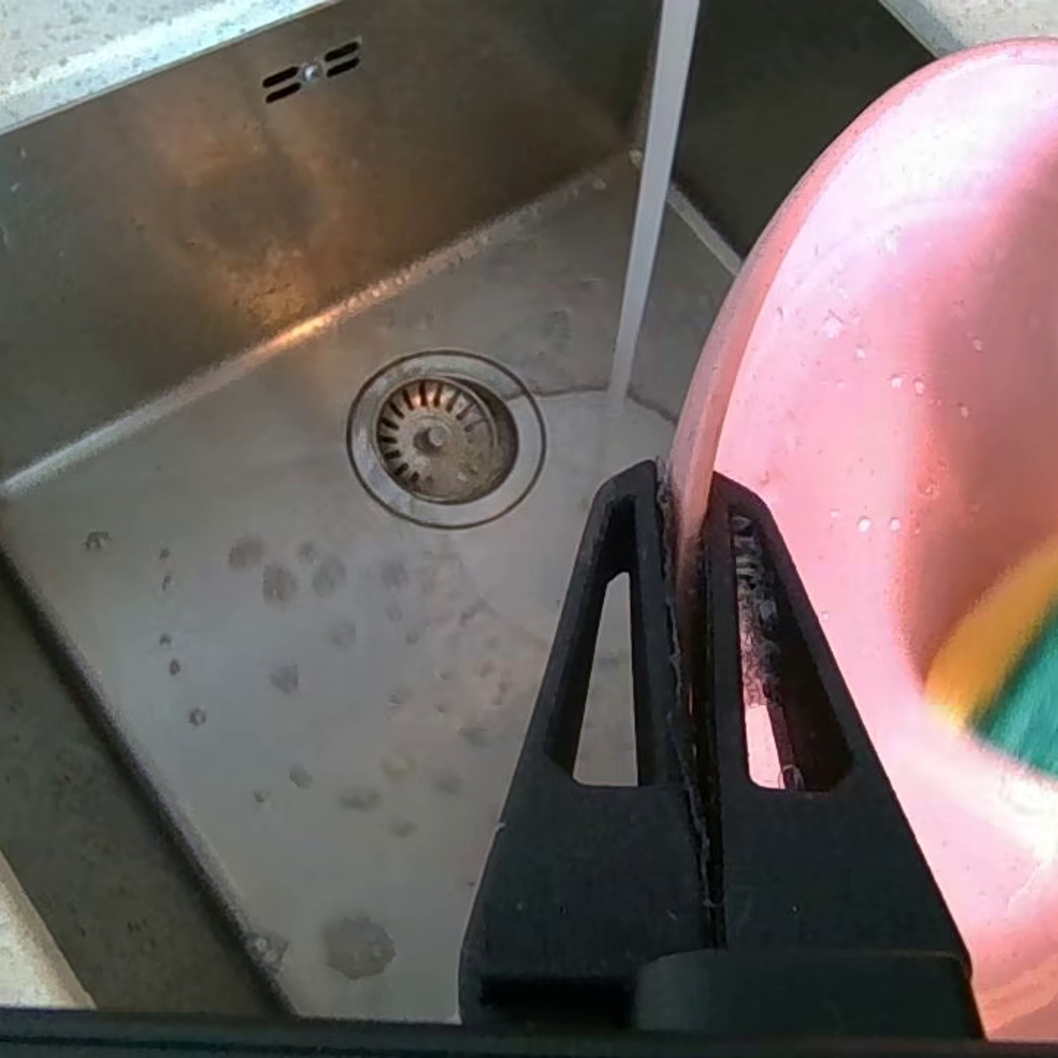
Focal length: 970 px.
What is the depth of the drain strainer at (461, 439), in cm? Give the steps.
True size ≈ 11.5 cm
Endpoints: (350, 439), (542, 439)
Apparent size = 542 − 350 = 192 px
Distance = focal length × true size / apparent size = 970 × 11.5 / 192 = 58.1 cm
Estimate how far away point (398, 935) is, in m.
0.48
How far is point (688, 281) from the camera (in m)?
0.64
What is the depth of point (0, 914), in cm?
26.4
